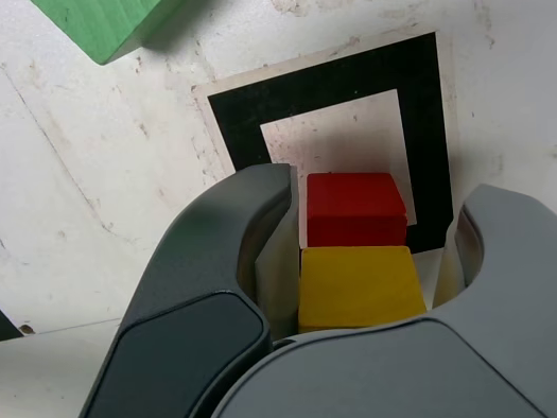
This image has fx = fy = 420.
Q1. If I'm looking through this camera, how far away is the point at (x=235, y=121) in centimetres? Number only.
A1. 18.5

Q2. Quick one: depth of the point at (x=314, y=361) in centimetres? Number only.
A2. 6.0

Q3. The point at (x=384, y=170) is how far from the point at (x=223, y=6) in centimetres? Number only.
A3. 9.8

Q4. How far back from the lens is the point at (x=384, y=170) in centimetres? Number only.
A4. 19.3

Q5. Does the point at (x=483, y=329) lie farther from the camera than the point at (x=47, y=278)?
A5. Nope

Q6. Measure the straight-line distance from the point at (x=47, y=278) to the point at (x=483, y=329). I need it in centimetres. Number only.
A6. 23.6

Q7. From the camera, how far is the point at (x=223, y=6) in centimetres? Number only.
A7. 16.2

Q8. Camera distance of the point at (x=498, y=112) in centimetres? Number only.
A8. 17.9

